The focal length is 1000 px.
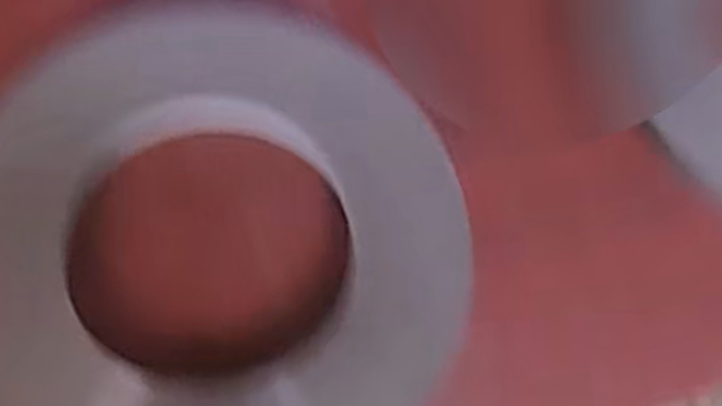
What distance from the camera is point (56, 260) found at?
0.65 meters

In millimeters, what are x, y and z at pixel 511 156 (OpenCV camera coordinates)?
(109, -34, 732)

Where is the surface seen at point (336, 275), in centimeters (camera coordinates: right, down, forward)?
(-1.7, 4.9, 67.4)

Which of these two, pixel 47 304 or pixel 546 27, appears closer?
pixel 47 304

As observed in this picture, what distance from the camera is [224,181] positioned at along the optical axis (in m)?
0.67

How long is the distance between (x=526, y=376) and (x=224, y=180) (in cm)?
24.9

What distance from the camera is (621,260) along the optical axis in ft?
2.36

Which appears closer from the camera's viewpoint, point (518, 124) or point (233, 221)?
point (233, 221)

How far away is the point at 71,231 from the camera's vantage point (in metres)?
0.66

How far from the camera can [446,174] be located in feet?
2.26

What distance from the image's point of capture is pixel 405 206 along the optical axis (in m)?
0.69

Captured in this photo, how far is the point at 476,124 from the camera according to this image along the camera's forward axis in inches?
29.25

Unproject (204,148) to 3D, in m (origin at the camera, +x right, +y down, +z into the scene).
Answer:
(-0.107, -0.037, 0.677)

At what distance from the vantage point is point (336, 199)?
2.262 ft

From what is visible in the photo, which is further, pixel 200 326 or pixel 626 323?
pixel 626 323

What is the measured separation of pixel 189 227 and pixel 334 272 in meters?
0.10

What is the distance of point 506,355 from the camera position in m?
0.70

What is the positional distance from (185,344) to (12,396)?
0.376 ft

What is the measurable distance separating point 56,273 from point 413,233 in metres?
0.24

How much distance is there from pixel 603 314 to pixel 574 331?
0.02m

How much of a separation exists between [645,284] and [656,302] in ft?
0.05
